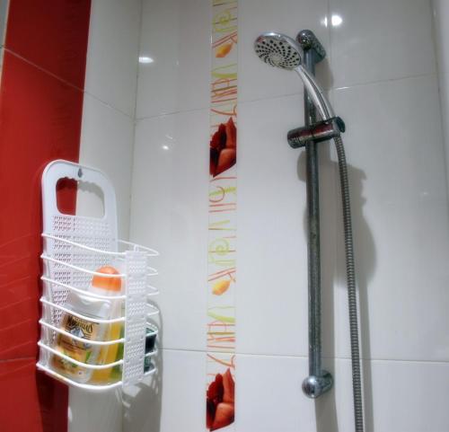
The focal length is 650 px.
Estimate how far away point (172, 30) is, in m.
1.352
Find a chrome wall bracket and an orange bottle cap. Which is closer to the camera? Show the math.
Chrome wall bracket: at (312, 180), depth ≈ 112.1 cm
Orange bottle cap: at (107, 280), depth ≈ 100.9 cm
Comparison: 100.9 < 112.1
Closer: orange bottle cap
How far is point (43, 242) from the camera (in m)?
1.055
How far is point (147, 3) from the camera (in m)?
1.391
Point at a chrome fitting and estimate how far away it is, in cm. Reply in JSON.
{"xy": [315, 132], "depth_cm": 110.1}
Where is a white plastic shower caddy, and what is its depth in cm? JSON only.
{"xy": [78, 273], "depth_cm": 109.8}
